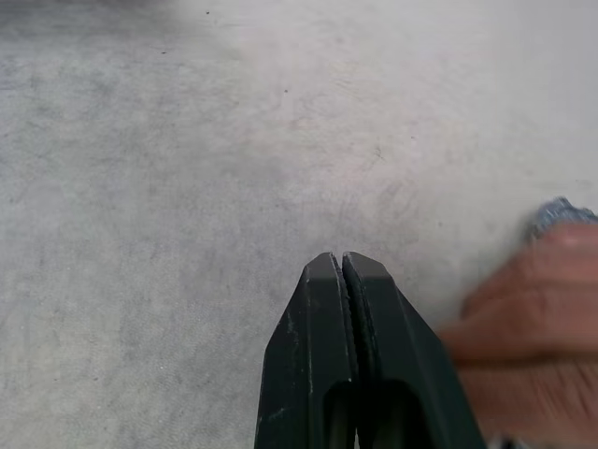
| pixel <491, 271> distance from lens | 16.6 centimeters |
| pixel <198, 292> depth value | 14.1 centimeters |
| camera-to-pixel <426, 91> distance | 21.3 centimeters |
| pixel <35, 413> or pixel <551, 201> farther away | Pixel <551, 201> |
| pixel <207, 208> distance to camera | 15.8 centimeters |
